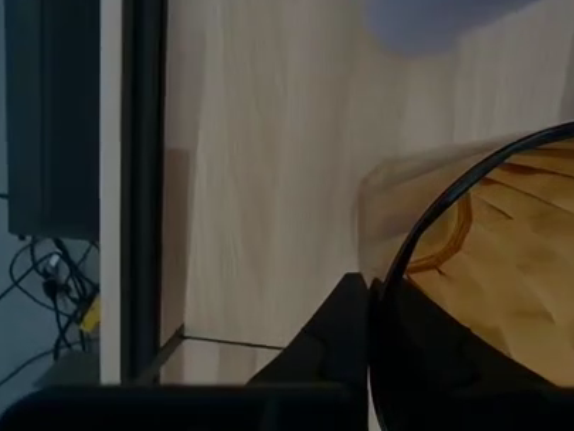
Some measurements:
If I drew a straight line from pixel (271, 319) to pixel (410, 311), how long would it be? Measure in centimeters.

19.0 cm

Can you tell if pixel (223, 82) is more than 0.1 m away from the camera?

Yes

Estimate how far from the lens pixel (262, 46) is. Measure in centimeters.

24.1 cm

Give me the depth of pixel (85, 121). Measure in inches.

24.7 in

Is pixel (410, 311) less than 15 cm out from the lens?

Yes

